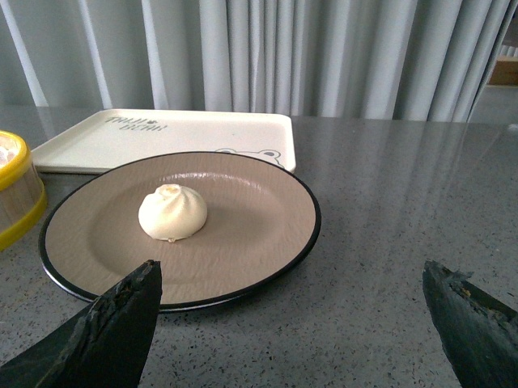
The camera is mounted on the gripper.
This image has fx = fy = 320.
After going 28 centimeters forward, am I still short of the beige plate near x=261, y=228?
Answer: no
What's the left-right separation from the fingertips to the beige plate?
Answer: left 0.6 centimeters
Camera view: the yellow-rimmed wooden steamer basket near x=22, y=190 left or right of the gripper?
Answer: left
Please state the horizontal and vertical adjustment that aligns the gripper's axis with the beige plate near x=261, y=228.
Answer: left 0.6 centimeters and down 9.9 centimeters
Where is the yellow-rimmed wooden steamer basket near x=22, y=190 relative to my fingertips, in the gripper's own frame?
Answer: left 24.3 centimeters, down 8.2 centimeters and forward 20.0 centimeters
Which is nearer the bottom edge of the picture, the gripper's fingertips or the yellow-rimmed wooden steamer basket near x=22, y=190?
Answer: the gripper's fingertips
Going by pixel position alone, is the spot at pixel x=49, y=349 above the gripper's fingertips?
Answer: no
